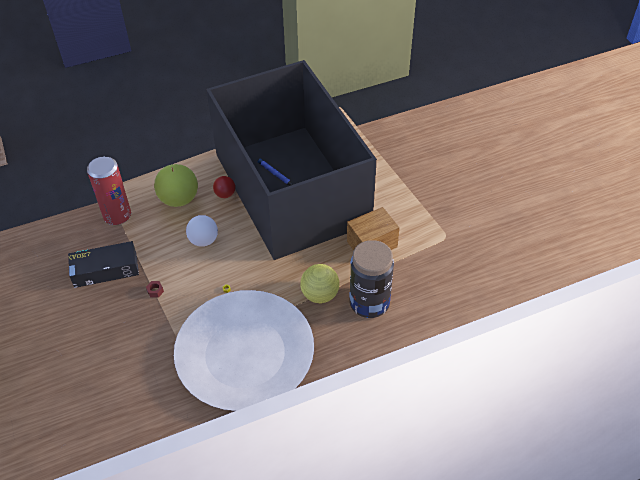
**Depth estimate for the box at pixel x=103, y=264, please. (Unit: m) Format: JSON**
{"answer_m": 1.36}

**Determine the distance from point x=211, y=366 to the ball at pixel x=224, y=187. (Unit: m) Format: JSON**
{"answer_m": 0.37}

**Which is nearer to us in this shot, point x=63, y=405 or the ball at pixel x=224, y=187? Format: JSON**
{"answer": "point x=63, y=405"}

